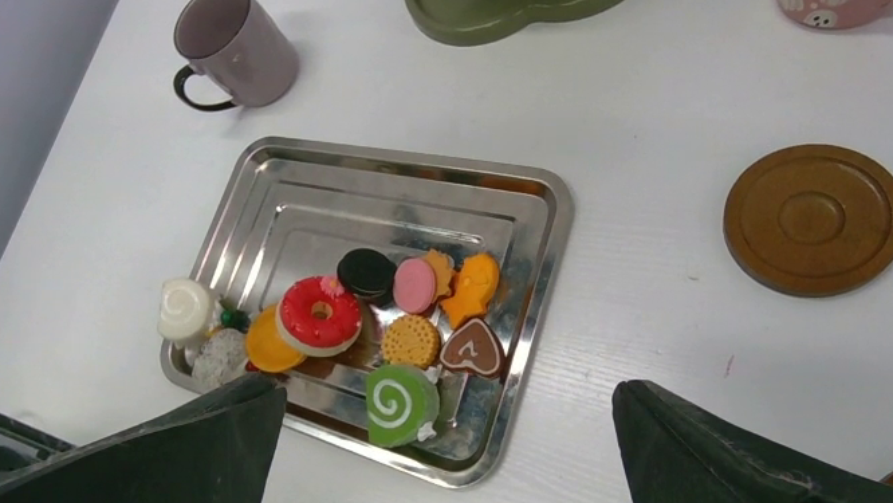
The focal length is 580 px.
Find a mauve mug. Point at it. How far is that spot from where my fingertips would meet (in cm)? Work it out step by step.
Where the fingertips would meet: pixel (445, 379), depth ≈ 14.9 cm
Mauve mug: pixel (232, 46), depth ≈ 53.3 cm
Ahead = object depth - fingertip depth = 53.3 - 14.9 = 38.4 cm
Right of the fingertips ≈ -20.4 cm
Down from the fingertips ≈ -26.2 cm
Total distance = sqrt(ahead^2 + right^2 + down^2) = sqrt(38.4^2 + (-20.4)^2 + (-26.2)^2) = 50.8 cm
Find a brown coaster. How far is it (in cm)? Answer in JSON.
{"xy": [817, 213], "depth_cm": 38.9}
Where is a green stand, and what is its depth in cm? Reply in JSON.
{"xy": [465, 16], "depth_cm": 53.9}
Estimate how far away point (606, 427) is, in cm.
40.4
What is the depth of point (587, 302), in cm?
43.3
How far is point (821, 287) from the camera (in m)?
0.373
